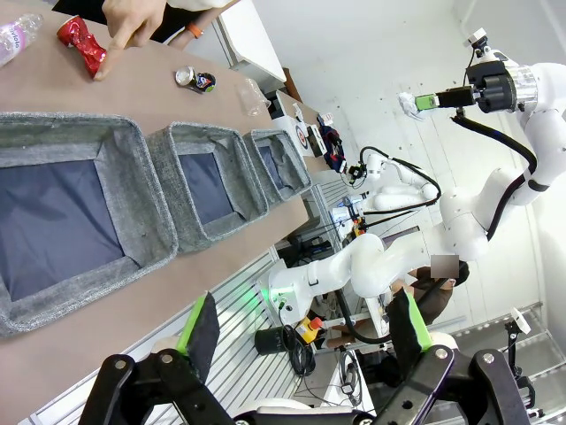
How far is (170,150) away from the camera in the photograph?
505 millimetres

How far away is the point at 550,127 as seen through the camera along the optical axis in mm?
411

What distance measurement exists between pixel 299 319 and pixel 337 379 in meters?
0.290

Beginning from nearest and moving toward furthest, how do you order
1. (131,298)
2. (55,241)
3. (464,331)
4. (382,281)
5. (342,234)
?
(55,241) → (131,298) → (382,281) → (342,234) → (464,331)

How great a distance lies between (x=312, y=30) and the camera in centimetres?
295.0

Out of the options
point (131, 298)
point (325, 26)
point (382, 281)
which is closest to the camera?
point (131, 298)

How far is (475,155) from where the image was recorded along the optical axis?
3.043m

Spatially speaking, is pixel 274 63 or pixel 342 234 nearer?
pixel 274 63

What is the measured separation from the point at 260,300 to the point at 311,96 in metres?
3.152

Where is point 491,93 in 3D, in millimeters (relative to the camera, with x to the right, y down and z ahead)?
(347, -207, 433)

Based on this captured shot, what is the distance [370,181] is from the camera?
204.4 centimetres

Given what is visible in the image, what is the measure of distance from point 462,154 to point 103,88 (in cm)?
349.3

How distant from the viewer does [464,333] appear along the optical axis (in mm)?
3325

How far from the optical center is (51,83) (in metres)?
0.383

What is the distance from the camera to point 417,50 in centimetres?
304.1

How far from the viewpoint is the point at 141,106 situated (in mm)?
576

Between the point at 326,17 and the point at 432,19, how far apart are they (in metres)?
1.288

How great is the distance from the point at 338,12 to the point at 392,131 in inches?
56.03

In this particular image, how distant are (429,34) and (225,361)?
12.169 ft

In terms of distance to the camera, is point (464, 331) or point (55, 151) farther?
point (464, 331)

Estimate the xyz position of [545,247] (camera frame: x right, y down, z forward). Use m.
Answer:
(2.813, 0.328, 2.641)

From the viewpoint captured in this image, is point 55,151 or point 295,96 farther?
point 295,96

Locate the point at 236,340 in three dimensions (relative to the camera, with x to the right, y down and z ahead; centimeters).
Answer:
(-13.2, 34.0, 83.6)
